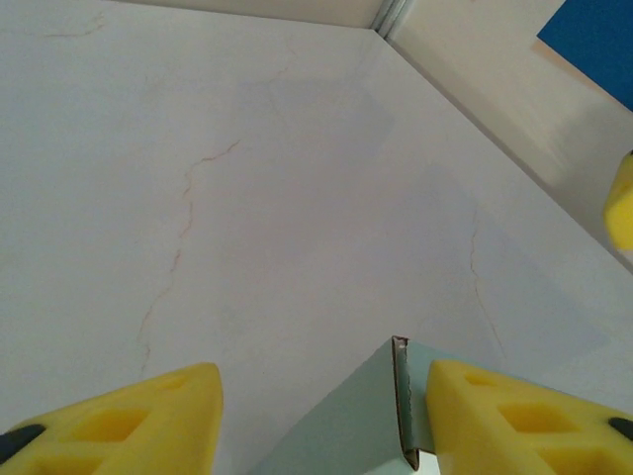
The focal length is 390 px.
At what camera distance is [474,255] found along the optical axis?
1.253 feet

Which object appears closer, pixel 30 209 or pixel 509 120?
pixel 30 209

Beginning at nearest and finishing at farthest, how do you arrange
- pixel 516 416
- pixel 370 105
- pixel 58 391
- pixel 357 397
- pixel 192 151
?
pixel 516 416 < pixel 357 397 < pixel 58 391 < pixel 192 151 < pixel 370 105

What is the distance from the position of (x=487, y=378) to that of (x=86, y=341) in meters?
0.191

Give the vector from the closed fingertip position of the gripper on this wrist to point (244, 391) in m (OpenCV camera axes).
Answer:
(-0.041, 0.050, 0.118)

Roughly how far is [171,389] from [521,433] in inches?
2.50

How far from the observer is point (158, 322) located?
0.215m

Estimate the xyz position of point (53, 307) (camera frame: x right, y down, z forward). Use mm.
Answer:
(-135, 36, 197)

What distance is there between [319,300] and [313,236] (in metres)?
0.057

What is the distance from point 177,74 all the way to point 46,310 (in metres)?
0.250

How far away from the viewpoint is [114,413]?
7.2 centimetres

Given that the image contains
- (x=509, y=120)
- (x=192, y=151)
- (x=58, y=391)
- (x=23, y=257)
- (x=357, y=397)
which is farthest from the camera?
(x=509, y=120)

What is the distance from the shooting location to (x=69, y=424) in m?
0.065

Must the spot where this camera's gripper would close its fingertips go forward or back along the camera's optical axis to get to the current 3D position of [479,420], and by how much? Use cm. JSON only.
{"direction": "back", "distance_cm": 2.9}

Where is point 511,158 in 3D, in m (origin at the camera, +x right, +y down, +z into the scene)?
(0.316, -0.126, 0.626)

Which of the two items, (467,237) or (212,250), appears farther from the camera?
(467,237)

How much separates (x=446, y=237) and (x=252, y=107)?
0.228 meters

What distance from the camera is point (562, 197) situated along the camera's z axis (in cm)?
59.2

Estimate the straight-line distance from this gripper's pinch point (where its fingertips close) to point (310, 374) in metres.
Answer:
0.148

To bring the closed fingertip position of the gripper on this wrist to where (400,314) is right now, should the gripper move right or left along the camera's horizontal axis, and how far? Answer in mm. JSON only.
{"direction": "right", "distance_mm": 61}

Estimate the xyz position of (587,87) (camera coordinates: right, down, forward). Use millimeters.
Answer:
(378, -208, 537)

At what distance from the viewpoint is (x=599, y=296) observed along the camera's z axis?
438 mm

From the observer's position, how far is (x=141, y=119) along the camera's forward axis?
0.306 meters

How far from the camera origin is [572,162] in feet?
1.880

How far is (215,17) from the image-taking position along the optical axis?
45.6 cm

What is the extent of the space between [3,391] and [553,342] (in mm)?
397

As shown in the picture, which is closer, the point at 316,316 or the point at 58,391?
the point at 58,391
